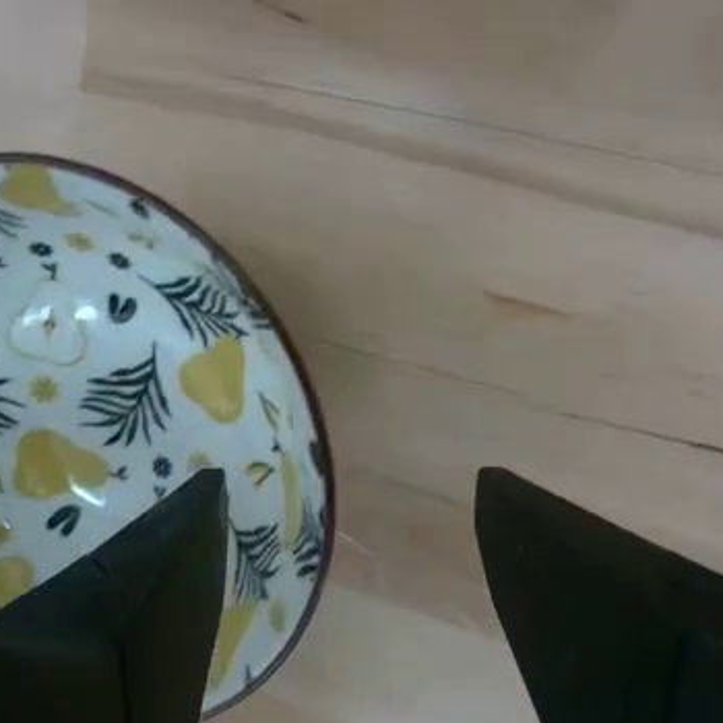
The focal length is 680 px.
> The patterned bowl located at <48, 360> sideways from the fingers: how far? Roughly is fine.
From here, 7cm to the left.
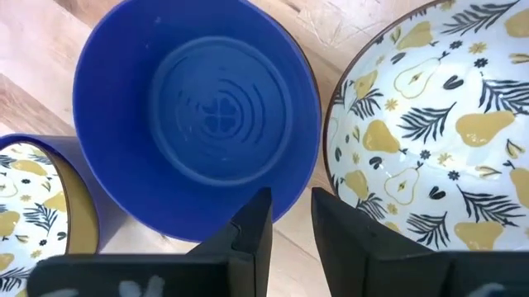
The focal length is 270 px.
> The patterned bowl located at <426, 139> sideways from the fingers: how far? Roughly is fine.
From here, 9cm to the right.
